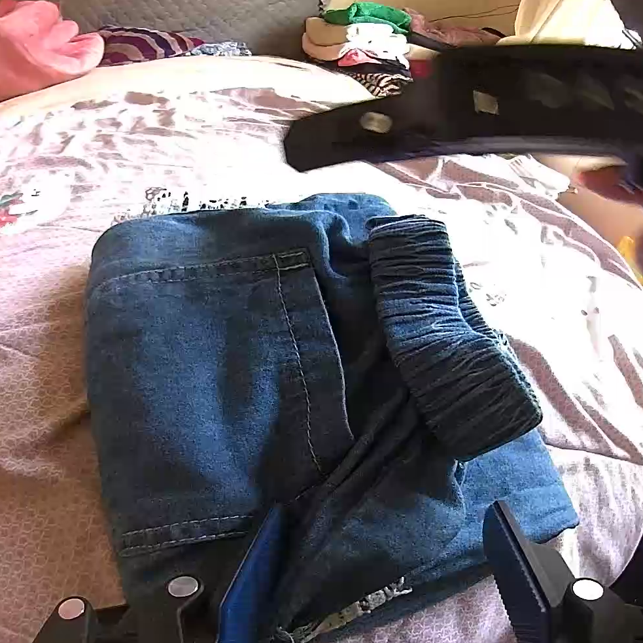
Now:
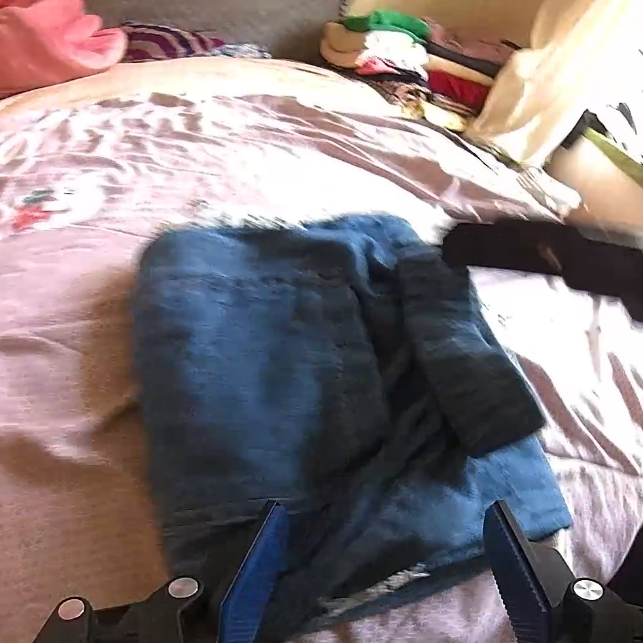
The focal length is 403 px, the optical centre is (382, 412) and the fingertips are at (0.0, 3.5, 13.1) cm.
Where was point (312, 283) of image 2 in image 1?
[272, 268]
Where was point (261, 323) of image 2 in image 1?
[216, 317]
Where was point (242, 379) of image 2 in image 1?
[196, 380]
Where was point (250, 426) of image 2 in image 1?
[205, 434]
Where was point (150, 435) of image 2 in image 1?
[102, 445]
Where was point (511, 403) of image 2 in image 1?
[499, 395]
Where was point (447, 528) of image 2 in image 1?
[430, 540]
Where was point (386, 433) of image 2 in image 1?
[355, 436]
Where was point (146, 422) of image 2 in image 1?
[99, 431]
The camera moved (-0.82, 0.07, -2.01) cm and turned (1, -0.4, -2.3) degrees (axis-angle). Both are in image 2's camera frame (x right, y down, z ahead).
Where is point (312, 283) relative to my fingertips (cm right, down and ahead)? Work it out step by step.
In image 1: (272, 268)
Lens distortion: too large to triangulate
Depth by eye ≈ 16.2 cm
Right of the camera ≈ -3.0 cm
Down from the camera ≈ -5.4 cm
From the fingertips = (right, down, depth) - fingertips = (-3.0, -5.4, 16.2) - (0.0, 3.5, 13.1) = (-3.0, -8.9, 3.1) cm
Between the fingers? no
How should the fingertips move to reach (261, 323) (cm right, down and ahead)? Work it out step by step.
In image 1: (216, 317)
Lens distortion: too large to triangulate
Depth by eye ≈ 14.7 cm
Right of the camera ≈ -4.6 cm
Down from the camera ≈ -3.4 cm
From the fingertips = (right, down, depth) - fingertips = (-4.6, -3.4, 14.7) - (0.0, 3.5, 13.1) = (-4.6, -6.9, 1.6) cm
Between the fingers? no
